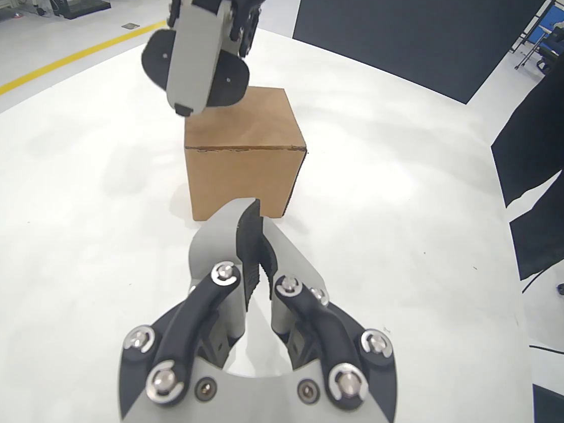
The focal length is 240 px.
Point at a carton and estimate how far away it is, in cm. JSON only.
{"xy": [244, 154], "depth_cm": 16.0}
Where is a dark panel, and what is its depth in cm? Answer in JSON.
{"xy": [411, 18], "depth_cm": 76.3}
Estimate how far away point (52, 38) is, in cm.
168.1
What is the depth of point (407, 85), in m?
0.447
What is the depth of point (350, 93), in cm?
39.4
